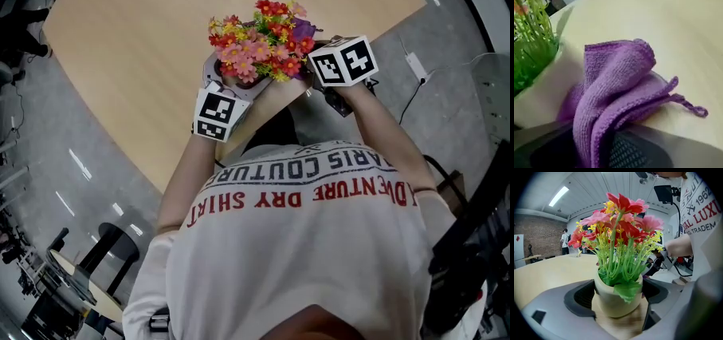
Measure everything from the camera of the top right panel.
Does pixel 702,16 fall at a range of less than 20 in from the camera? yes
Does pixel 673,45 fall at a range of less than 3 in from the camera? no
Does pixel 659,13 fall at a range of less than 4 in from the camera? no
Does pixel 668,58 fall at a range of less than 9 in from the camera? yes
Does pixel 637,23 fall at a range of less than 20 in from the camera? yes
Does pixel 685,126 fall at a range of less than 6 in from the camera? yes
